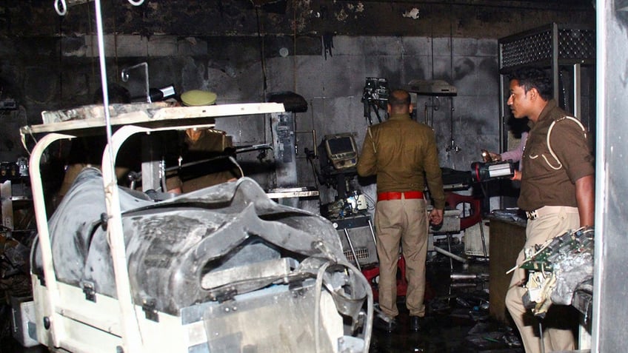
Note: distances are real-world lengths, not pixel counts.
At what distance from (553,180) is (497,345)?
1.63 m

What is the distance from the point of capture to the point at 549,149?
133 inches

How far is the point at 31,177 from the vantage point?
2738 millimetres

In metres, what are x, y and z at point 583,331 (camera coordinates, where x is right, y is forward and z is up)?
(1.17, 2.60, -0.68)

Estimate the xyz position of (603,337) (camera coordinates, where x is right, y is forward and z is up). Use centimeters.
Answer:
(102, 211, -57)

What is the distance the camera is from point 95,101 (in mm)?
4250

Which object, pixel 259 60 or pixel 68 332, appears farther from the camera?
pixel 259 60

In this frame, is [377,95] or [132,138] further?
[377,95]

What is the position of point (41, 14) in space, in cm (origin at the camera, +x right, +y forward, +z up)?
(-290, 636, 173)

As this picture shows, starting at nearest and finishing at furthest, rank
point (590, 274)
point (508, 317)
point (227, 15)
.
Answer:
1. point (590, 274)
2. point (508, 317)
3. point (227, 15)

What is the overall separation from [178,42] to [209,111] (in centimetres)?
468

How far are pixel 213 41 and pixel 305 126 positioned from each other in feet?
4.76

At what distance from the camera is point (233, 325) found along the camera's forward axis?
2184 mm

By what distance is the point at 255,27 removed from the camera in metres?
6.98

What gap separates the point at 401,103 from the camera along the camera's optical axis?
198 inches

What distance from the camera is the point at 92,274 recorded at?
8.16ft

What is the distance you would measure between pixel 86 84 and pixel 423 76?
158 inches

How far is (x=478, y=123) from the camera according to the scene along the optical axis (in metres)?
7.83

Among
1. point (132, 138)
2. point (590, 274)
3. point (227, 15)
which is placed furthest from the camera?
point (227, 15)

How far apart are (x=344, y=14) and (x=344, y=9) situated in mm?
61

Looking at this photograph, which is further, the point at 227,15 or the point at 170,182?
the point at 227,15

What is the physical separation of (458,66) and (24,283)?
220 inches

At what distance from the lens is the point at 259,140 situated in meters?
7.07
